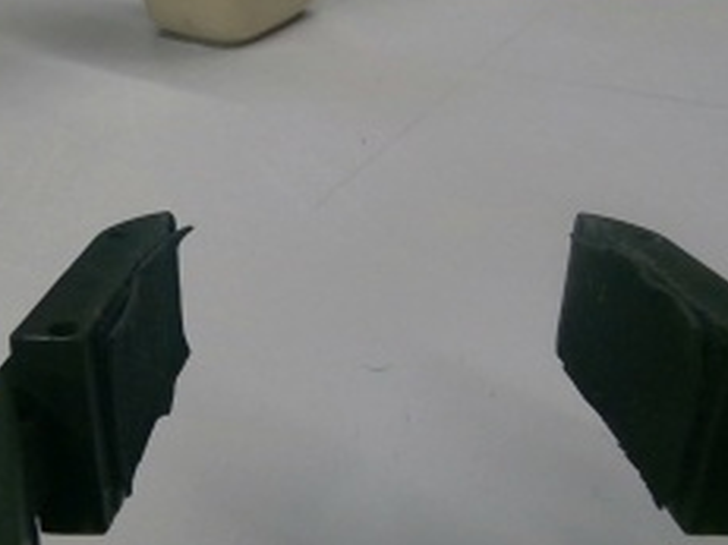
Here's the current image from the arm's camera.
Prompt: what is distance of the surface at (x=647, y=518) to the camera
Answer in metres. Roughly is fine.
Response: The depth is 0.15 metres.

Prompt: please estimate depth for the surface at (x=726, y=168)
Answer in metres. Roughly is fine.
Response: Its depth is about 0.24 metres.

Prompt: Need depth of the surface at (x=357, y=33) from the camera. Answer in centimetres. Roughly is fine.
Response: 37 centimetres from the camera.

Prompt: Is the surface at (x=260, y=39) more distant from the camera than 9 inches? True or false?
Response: true

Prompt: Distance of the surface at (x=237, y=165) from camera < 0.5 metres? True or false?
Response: true

